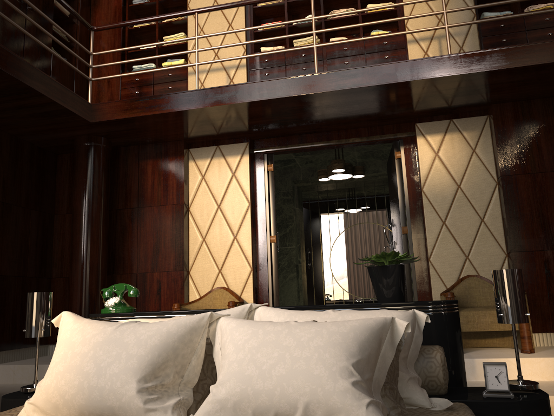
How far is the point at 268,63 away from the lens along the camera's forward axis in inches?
182

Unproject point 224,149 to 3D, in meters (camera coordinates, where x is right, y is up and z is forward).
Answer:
(-0.49, 0.55, 4.49)

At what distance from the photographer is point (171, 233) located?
14.3 feet

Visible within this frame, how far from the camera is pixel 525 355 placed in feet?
10.2

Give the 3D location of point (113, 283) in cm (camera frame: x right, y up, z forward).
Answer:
(-149, -69, 439)

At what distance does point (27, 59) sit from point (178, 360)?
3.89 meters

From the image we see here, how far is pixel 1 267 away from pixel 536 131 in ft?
14.7

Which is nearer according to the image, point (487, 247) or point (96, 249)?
point (487, 247)

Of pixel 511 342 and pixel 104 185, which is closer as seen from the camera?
pixel 511 342

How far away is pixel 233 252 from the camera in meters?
4.30

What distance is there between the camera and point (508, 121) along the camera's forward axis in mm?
3893

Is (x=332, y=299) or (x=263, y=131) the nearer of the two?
(x=263, y=131)

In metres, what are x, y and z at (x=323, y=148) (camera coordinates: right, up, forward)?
(0.43, 0.55, 4.48)

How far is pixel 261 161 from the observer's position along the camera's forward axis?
14.9ft

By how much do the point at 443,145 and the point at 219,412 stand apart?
3.47 m

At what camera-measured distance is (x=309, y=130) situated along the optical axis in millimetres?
4382

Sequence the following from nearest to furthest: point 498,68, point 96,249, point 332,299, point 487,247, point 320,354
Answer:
point 320,354 → point 498,68 → point 487,247 → point 96,249 → point 332,299

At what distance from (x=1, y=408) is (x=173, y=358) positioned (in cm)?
102

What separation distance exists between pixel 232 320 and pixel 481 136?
11.1 feet

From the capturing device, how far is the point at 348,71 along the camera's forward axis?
11.7 feet

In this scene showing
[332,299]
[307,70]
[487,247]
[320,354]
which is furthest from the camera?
[332,299]

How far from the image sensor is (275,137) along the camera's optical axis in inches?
179

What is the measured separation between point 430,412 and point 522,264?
2.83 m
